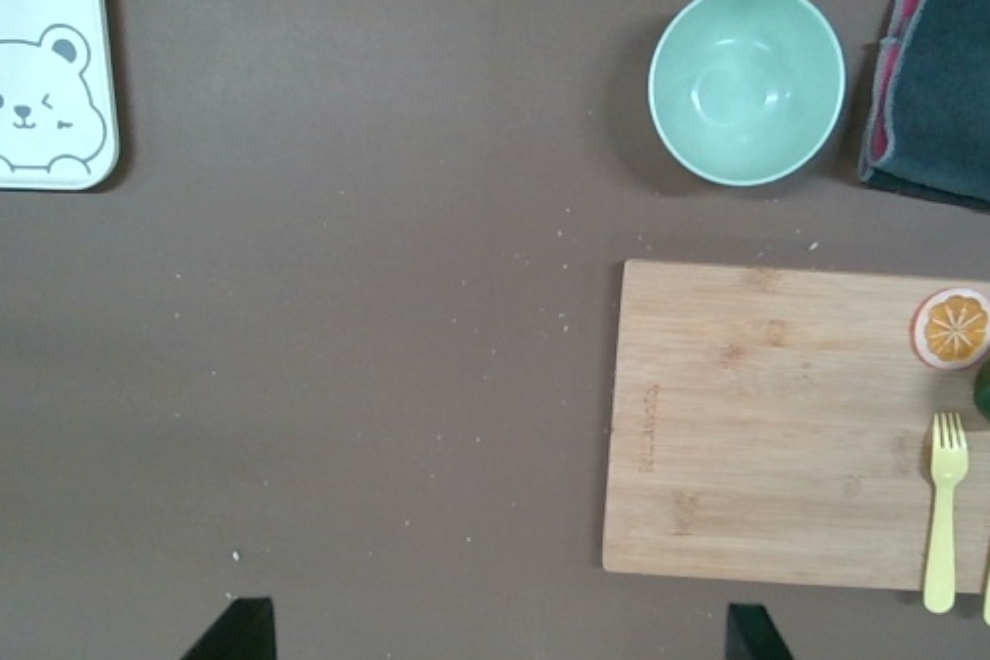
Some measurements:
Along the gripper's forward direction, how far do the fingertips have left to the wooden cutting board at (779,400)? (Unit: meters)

0.384 meters ahead.

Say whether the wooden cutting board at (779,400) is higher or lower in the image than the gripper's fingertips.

In the image, the wooden cutting board at (779,400) appears higher than the gripper's fingertips.

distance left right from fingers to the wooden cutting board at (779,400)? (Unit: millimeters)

Approximately 174 millimeters to the right.

